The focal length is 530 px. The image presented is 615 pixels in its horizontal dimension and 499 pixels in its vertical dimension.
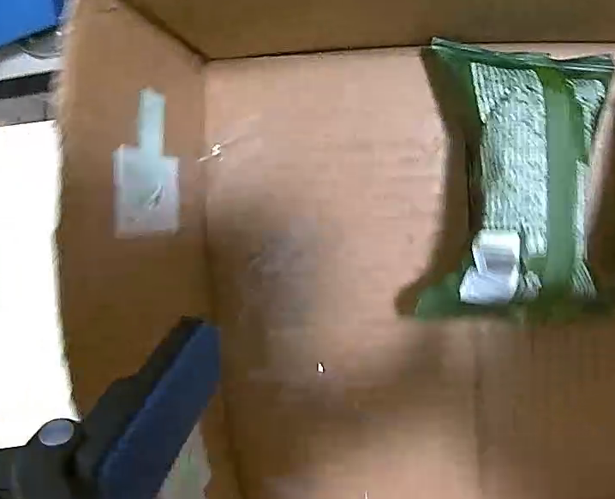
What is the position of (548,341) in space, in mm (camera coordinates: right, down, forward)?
(103, 43, 214)

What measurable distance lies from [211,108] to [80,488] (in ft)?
0.597

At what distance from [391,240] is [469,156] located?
4.8 centimetres

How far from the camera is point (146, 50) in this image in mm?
171

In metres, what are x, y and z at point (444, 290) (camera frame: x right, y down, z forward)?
(0.049, 0.016, 0.189)

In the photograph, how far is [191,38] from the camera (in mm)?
189

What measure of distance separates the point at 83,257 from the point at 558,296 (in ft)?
0.515

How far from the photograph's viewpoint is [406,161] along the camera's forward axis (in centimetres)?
21.4

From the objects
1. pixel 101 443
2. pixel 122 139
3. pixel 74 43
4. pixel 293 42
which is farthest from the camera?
pixel 293 42

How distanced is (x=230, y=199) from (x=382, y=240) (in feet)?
0.222

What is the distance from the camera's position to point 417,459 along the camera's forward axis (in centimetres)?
23.0

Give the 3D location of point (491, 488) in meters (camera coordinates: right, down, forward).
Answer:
(0.080, 0.118, 0.226)

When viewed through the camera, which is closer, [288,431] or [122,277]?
[122,277]

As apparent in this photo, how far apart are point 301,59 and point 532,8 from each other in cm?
9.9

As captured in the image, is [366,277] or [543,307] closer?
[543,307]

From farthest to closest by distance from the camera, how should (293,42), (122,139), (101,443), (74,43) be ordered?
(293,42) > (122,139) > (74,43) > (101,443)

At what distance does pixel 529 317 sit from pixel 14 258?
0.264 metres

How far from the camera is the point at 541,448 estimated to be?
0.220 metres

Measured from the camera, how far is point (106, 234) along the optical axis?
0.521 feet

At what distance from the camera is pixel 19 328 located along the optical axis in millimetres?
273

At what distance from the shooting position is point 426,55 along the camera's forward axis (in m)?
0.206

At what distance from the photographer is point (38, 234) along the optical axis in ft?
0.861

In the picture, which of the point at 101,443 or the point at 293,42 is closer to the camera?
the point at 101,443
